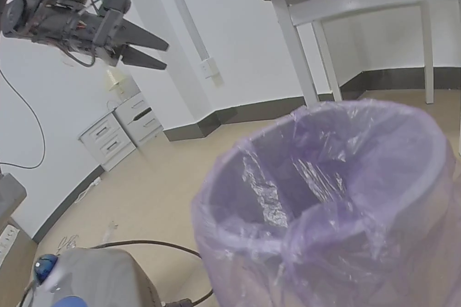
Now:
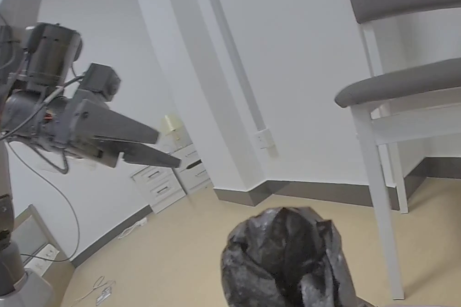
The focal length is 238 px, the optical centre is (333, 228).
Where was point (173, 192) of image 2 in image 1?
[123, 146]
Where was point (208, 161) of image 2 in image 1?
[156, 106]
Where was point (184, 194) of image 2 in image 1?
[135, 147]
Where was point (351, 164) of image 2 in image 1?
[291, 78]
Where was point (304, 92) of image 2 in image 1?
[244, 16]
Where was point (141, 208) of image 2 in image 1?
[93, 169]
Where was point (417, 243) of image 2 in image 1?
hidden
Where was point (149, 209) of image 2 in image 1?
[101, 169]
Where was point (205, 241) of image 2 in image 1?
[160, 175]
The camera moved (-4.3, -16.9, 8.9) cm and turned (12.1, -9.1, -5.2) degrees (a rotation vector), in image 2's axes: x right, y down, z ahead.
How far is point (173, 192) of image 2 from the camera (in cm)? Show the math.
Same point in image 1: (123, 146)
Lens distortion: too large to triangulate
Depth by eye: about 207.4 cm
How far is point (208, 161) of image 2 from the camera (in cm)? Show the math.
Same point in image 1: (156, 106)
Lens distortion: too large to triangulate
Depth by eye: about 136.5 cm
